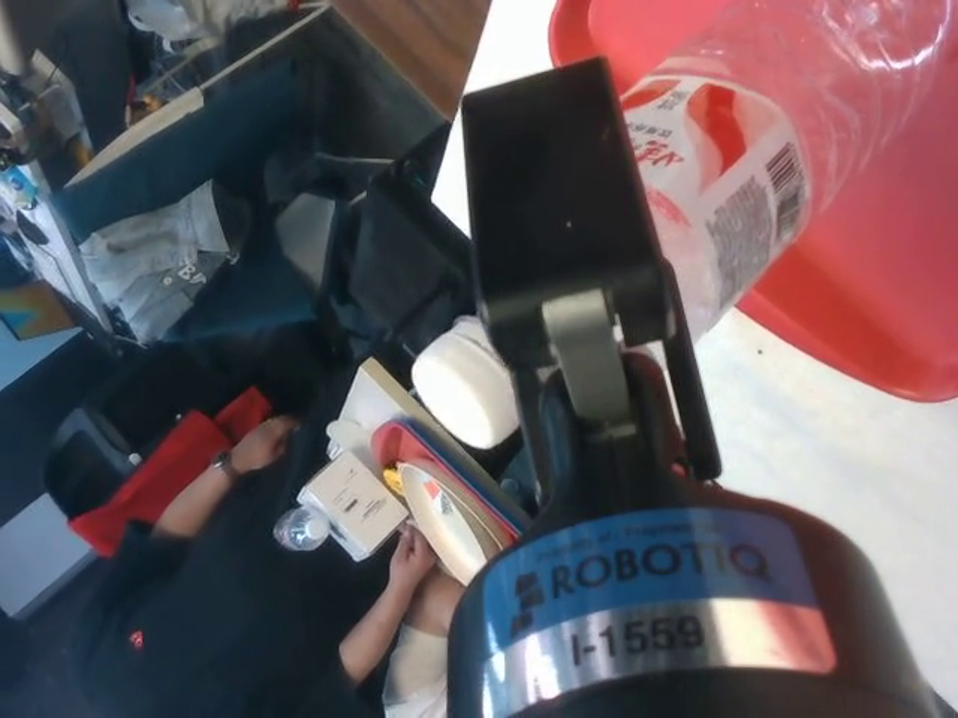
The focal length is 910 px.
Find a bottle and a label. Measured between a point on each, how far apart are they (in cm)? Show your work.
Bottle: pixel (753, 126), depth ~ 25.8 cm
Label: pixel (716, 145), depth ~ 25.4 cm
Difference in the image plane ~ 1.3 cm
Depth difference = 25.8 - 25.4 = 0.4 cm
Straight-line distance = sqrt(difference in the image plane**2 + depth difference**2) = sqrt(1.3**2 + 0.4**2) = 1.4 cm
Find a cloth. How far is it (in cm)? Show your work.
Location: (198, 437)
Edge pixels: (89, 542), (255, 389)
Size in pixels = sqrt((255 - 89)**2 + (542 - 389)**2) = 226 px
True size ~ 53.9 cm
Depth = focal length * true size / size in pixels = 910 * 53.9 / 226 = 217.0 cm
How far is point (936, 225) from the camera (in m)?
0.379
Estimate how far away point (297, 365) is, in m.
2.549
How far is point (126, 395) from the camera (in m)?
2.311
